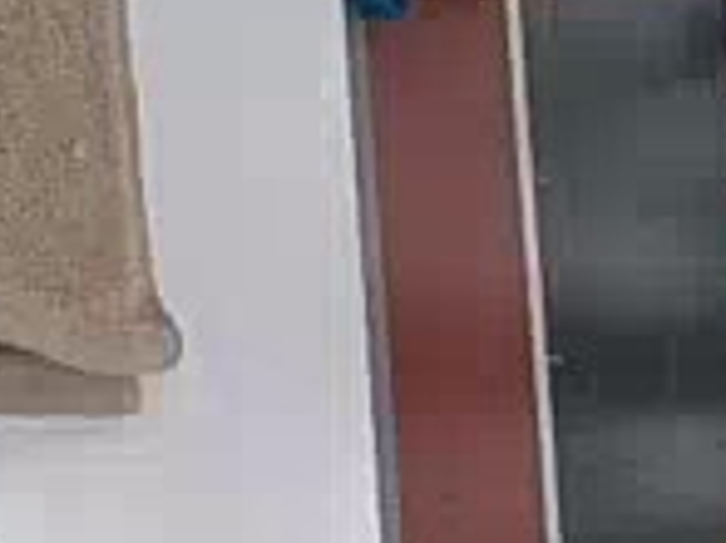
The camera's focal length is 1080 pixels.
<question>Which one's further back, the surface at <170, 91> or the surface at <575, 505>? Answer in JSON.</question>
<answer>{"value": "surface at <575, 505>"}</answer>
<question>distance camera the surface at <160, 308>
(in feet) Answer in JSON.</question>
<answer>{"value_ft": 1.0}</answer>
<question>Determine whether the surface at <545, 510> is positioned farther from the camera than the surface at <629, 412>. Answer in JSON.</question>
<answer>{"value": false}</answer>
<question>Quick one: the surface at <585, 382> or the surface at <688, 426>, which is farther out from the camera? Answer in JSON.</question>
<answer>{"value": "surface at <688, 426>"}</answer>
<question>The surface at <585, 382> from the surface at <170, 91>, distance? (in feet) Answer in JSON.</question>
<answer>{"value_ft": 10.2}</answer>
<question>Estimate, in the real 3D scene, the distance from the surface at <160, 308> to the surface at <545, 510>. (in feet) Answer in JSON.</question>
<answer>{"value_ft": 8.9}</answer>
<question>how far is it the surface at <688, 426> to the surface at <629, 412>
(in feet) Answer in JSON.</question>
<answer>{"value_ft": 2.7}</answer>
